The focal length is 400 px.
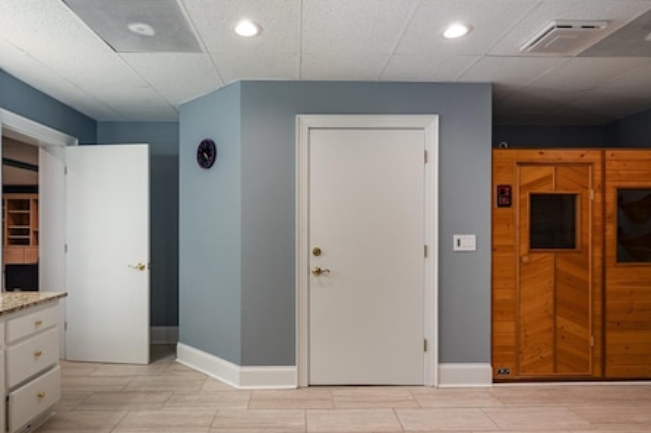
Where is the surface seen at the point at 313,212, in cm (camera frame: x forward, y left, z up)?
(324, 10, 2)

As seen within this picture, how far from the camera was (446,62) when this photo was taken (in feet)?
9.80

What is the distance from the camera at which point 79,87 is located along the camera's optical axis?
3287 millimetres

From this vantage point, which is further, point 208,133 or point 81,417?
point 208,133

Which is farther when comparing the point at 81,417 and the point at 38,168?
the point at 38,168

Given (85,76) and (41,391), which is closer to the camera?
(41,391)

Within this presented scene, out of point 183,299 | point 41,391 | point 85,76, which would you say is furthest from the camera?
point 183,299

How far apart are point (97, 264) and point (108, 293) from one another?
12.1 inches

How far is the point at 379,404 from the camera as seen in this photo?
2878 mm

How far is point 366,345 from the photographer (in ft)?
10.6

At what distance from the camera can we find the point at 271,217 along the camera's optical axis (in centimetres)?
320

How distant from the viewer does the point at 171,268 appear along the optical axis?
438 centimetres

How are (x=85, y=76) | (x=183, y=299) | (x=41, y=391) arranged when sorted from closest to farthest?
(x=41, y=391) < (x=85, y=76) < (x=183, y=299)

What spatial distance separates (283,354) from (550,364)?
2.21 metres

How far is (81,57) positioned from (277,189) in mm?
1654

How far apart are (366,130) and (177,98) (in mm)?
1765

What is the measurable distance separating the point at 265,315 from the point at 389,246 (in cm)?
114

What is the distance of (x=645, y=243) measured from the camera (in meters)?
3.55

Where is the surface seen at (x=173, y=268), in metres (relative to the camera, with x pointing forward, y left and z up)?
(4.39, 1.72, -0.59)

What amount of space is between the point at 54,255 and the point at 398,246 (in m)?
3.29

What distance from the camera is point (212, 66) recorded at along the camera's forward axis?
2.95m

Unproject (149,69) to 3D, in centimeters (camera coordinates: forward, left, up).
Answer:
(298, 133, 110)

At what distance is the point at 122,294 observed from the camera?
12.2 ft
